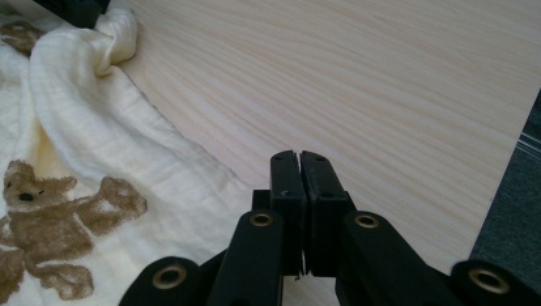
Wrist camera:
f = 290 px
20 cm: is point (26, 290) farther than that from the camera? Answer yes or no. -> no
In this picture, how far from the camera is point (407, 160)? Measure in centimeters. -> 16.7 cm
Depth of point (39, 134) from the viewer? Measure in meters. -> 0.161 m
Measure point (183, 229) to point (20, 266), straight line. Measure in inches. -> 3.0 in
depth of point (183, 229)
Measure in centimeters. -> 14.1 cm
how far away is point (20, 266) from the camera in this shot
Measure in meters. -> 0.131 m
